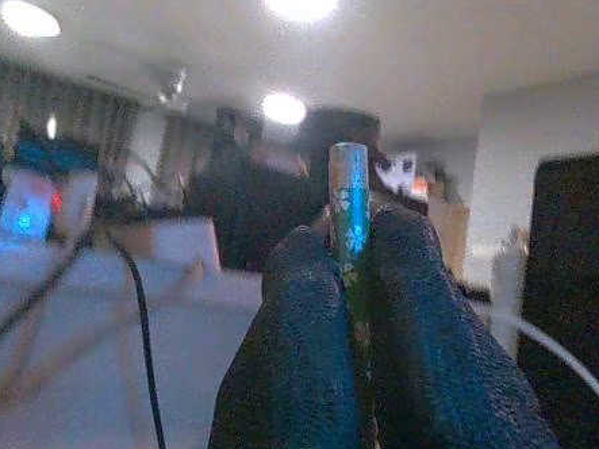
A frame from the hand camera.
Question: Give me the direct distance from the thin stick at [349, 217] to the point at [325, 281].
Answer: 2.0 cm

Question: Compared with the thin stick at [349, 217], is the point at [114, 279] closer to the camera? (yes/no)
Answer: no

Question: Which is more close to camera, the point at [344, 338] or the point at [14, 171]?
Answer: the point at [344, 338]

Question: Tell me if the point at [518, 315] is farther away than the point at [272, 330]. (yes/no)
Answer: yes

Question: Work out how far the point at [272, 330] is from the point at [518, 315].
Answer: 62.0 cm

Question: What's the camera's distance to the point at [223, 145]?
Answer: 78.2 cm

